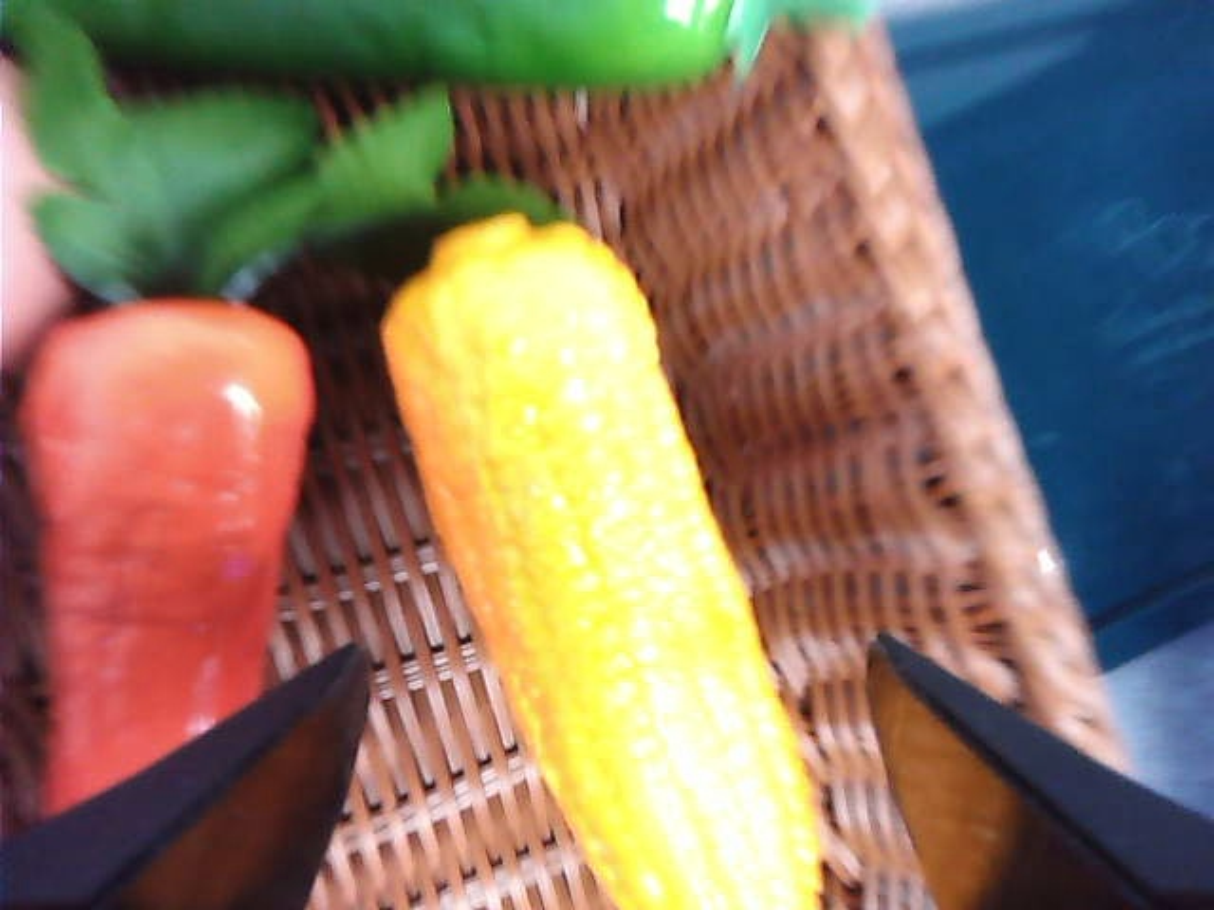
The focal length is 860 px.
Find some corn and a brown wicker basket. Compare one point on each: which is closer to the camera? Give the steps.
Corn: pixel (604, 592), depth ≈ 13.2 cm
Brown wicker basket: pixel (769, 203), depth ≈ 15.9 cm
Compare the depths: 13.2 < 15.9
Answer: corn
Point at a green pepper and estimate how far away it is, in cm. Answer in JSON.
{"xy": [503, 42], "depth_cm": 14.4}
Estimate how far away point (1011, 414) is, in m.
0.214
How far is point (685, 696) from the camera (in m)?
0.134
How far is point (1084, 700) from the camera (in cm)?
14.1
